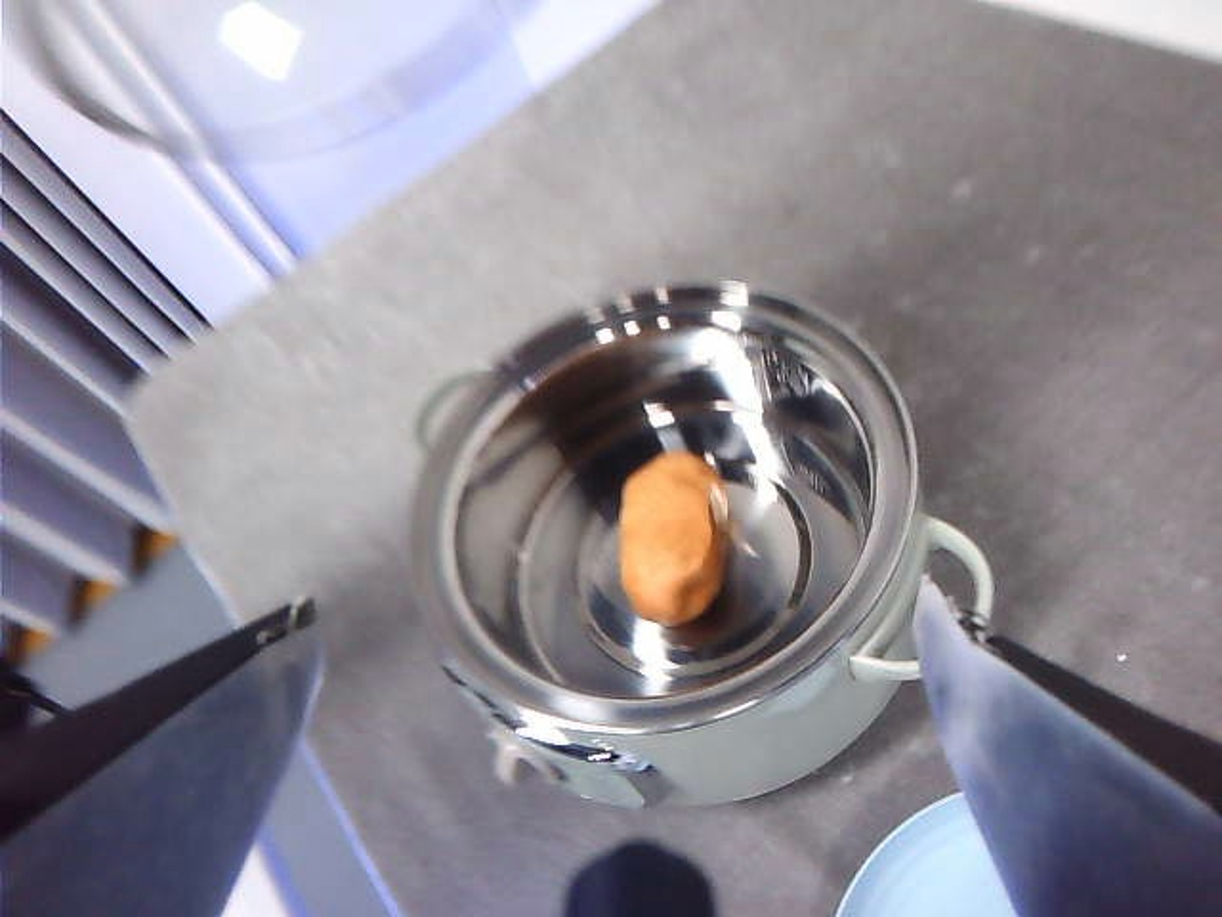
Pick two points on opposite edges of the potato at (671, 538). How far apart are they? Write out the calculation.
Actual size ≈ 5.9 cm
Opposite edges: (617, 538), (732, 538)
Size in the image = 732 − 617 = 115 px
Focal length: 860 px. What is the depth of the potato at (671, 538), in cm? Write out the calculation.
Distance from the camera = focal length × actual size ÷ size in the image = 860 × 5.9 ÷ 115 = 44.1 cm
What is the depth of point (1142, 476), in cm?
47.3
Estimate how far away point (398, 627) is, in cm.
54.2
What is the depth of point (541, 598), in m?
0.48
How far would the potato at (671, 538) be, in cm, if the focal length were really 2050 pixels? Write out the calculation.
Distance from the camera = focal length × actual size ÷ size in the image = 2050 × 5.9 ÷ 115 = 105.2 cm
